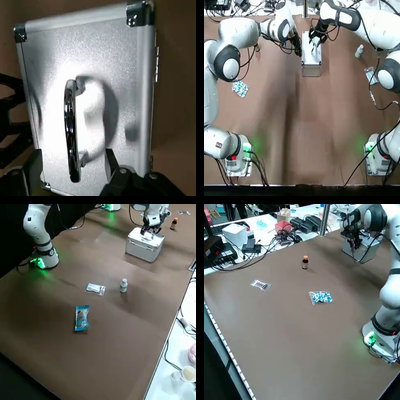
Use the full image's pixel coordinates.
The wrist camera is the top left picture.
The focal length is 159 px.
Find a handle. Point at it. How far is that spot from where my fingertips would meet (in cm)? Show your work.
Where the fingertips would meet: pixel (74, 154), depth ≈ 15.6 cm
Handle: pixel (70, 130), depth ≈ 14.5 cm
Ahead = object depth − fingertip depth = 14.5 − 15.6 = -1.1 cm
Right of the fingertips ≈ -0.3 cm
Down from the fingertips ≈ -2.5 cm
Straight-line distance = √(ahead² + right² + down²) = √((-1.1)² + (-0.3)² + (-2.5)²) = 2.7 cm
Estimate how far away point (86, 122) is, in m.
0.185
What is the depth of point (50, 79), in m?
0.187
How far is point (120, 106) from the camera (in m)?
0.164
